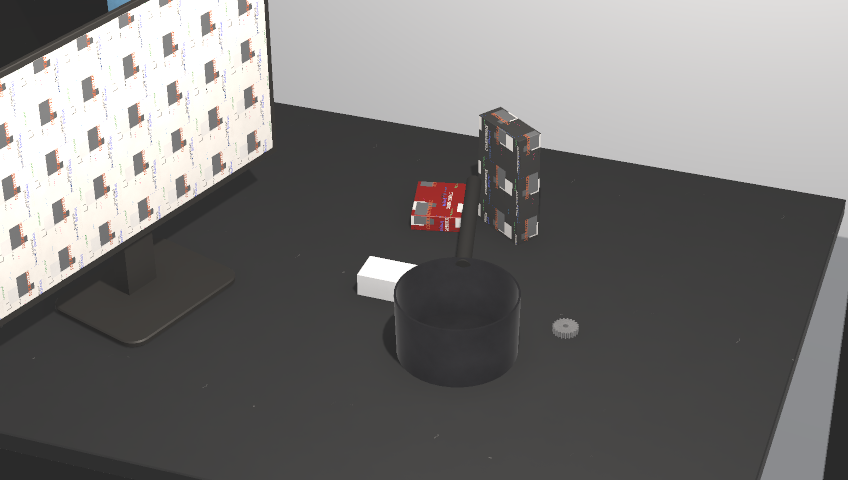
What's the camera depth reading for the pot at pixel (458, 306)? Reply in plain English.
Answer: The camera is separated from the pot at pixel (458, 306) by 9.0 ft.
What depth does the camera see the box at pixel (438, 206) at? Reply in plain English.
Answer: The depth of the box at pixel (438, 206) is 9.7 ft.
How much distance separates the camera from the gear at pixel (565, 328)? Reply in plain English.
Answer: In camera coordinates, the gear at pixel (565, 328) has a depth of 8.9 ft.
Give the depth of the point at (149, 290) relative to the camera. Reply in plain English.
Answer: The camera sees the point at (149, 290) at a depth of 9.2 ft.
Please give distance of the pot at pixel (458, 306) from the box at pixel (438, 206). Reply in plain English.
Answer: A straight line from the pot at pixel (458, 306) to the box at pixel (438, 206) would be 0.8 ft long.
